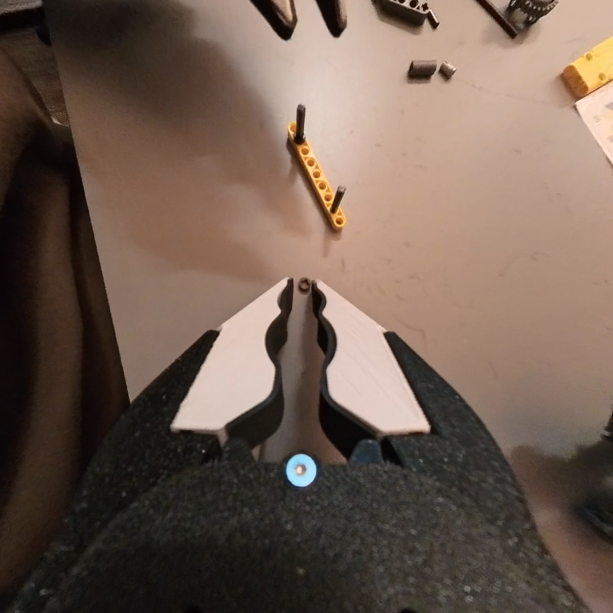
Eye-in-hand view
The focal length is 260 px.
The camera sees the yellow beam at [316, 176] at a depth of 0.163 meters.
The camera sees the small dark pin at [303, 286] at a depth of 0.161 meters.
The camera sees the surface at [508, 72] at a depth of 0.178 meters.
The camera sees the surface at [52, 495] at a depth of 0.125 meters.
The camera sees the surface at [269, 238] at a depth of 0.161 meters.
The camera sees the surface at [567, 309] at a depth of 0.170 meters.
